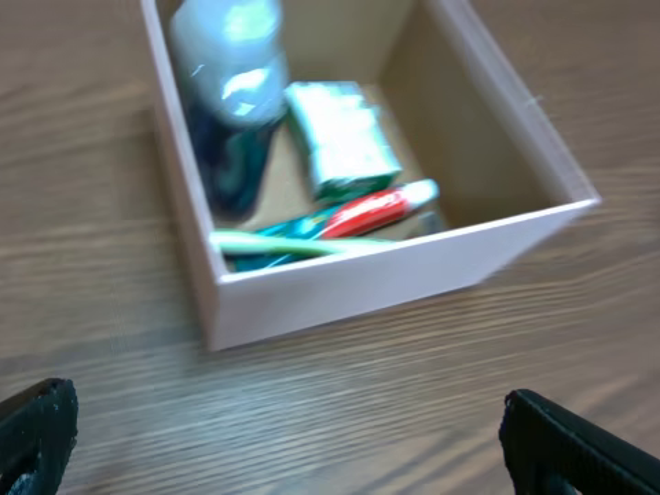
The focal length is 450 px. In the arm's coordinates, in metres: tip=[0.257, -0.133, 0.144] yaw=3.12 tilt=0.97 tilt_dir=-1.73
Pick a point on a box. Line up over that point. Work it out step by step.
Box: pixel (473, 138)
Going straight down, the gripper lands at: (224, 455)
Error right in the image ≈ 0.138 m
Error up in the image ≈ 0.180 m
Image right, in the arm's axes = (cos(yaw), sin(yaw)) = (cos(3.12), sin(3.12)) = (-1.000, 0.022)
Image up, in the arm's axes = (-sin(yaw), cos(yaw)) = (-0.022, -1.000)
Move = error right × image right + error up × image up = 0.138 × (-1.000, 0.022) + 0.180 × (-0.022, -1.000) = (-0.142, -0.177) m
New position = tip + move = (0.257, -0.133) + (-0.142, -0.177) = (0.115, -0.310) m
Length of the move = √((-0.142)² + (-0.177)²) = 0.227 m
Lined up before the move (within 0.02 m)? 0.227 ≥ 0.02, so no
